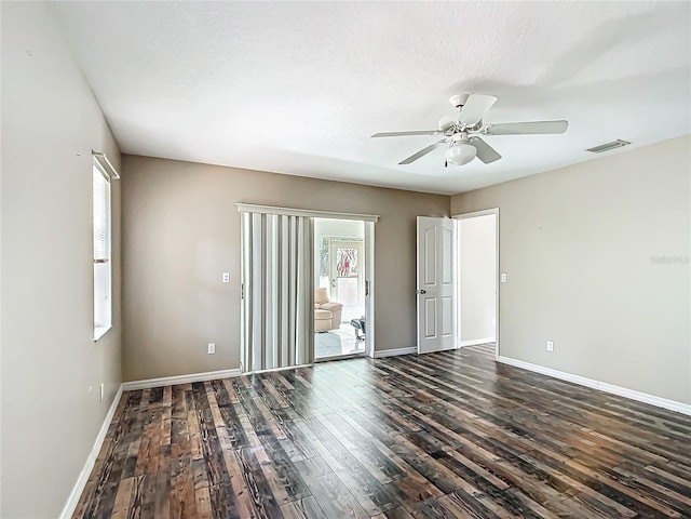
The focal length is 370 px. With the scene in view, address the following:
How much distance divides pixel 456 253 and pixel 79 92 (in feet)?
17.2

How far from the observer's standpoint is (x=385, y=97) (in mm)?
2623

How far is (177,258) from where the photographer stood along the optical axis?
422cm

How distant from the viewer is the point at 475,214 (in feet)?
18.7

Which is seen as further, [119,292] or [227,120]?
[119,292]

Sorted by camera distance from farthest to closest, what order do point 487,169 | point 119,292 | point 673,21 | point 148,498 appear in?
point 487,169 > point 119,292 > point 148,498 > point 673,21

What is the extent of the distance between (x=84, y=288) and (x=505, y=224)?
16.1 feet

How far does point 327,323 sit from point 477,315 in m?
2.89

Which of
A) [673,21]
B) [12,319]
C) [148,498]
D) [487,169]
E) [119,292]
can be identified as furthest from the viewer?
[487,169]

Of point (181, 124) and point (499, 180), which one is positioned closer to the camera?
point (181, 124)

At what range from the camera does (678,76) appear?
230cm

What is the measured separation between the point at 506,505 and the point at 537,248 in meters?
3.48

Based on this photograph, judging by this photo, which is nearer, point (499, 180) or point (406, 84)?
point (406, 84)

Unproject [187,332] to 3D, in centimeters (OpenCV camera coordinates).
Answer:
(-182, 84, 425)

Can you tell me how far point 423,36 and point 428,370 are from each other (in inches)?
155

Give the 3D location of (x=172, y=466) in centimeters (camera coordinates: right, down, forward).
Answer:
(-116, 138, 246)

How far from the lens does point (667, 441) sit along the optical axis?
283cm

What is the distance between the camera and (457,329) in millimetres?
6094

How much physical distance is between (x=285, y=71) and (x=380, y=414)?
2.85 metres

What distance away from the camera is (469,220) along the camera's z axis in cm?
635

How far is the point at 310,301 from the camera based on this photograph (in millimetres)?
4977

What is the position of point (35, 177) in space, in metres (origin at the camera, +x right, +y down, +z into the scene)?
(-1.31, -0.34, 1.55)

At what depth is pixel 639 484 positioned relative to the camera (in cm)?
226
